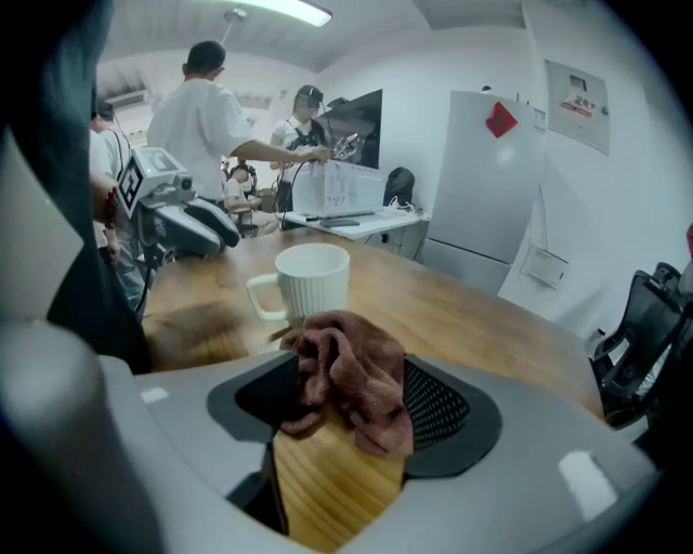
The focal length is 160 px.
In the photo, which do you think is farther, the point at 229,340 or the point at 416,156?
the point at 416,156

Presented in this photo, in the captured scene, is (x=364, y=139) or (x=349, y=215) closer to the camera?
(x=349, y=215)

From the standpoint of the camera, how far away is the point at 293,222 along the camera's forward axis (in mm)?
801

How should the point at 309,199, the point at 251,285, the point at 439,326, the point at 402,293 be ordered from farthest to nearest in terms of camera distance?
the point at 309,199
the point at 402,293
the point at 439,326
the point at 251,285

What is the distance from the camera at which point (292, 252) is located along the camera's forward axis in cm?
21.8

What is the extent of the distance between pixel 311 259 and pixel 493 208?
3.022ft

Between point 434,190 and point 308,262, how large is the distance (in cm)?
142.0

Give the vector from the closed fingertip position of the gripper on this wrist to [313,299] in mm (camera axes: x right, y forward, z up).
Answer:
(-33, 76, 25)

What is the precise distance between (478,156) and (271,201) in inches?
109.73

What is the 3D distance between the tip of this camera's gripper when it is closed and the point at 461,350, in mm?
197

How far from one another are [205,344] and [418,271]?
1.469 ft

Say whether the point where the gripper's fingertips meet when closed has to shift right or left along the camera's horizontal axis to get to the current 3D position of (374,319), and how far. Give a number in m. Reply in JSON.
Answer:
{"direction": "right", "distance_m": 0.046}

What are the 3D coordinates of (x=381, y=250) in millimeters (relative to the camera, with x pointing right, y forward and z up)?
(104, 502, 76)

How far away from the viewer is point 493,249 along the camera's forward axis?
0.695m

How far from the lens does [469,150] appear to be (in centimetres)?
57.9

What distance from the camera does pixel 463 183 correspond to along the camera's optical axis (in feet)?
2.185

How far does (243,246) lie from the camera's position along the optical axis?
48.8cm

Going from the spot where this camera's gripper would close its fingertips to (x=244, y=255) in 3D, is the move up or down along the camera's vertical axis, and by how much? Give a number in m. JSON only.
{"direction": "up", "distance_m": 0.108}

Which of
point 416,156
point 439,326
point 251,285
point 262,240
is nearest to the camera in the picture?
point 251,285

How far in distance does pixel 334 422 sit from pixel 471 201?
992mm

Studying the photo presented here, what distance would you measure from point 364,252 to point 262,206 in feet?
8.825

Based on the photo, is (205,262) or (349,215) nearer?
(205,262)

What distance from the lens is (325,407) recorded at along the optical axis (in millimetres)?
128

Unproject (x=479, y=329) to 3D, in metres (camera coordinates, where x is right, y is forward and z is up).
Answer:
(0.220, 0.226, -0.092)

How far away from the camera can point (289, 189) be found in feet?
2.842

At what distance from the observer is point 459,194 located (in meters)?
0.701

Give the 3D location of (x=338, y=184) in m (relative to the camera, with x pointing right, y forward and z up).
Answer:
(-0.045, 0.682, 0.408)
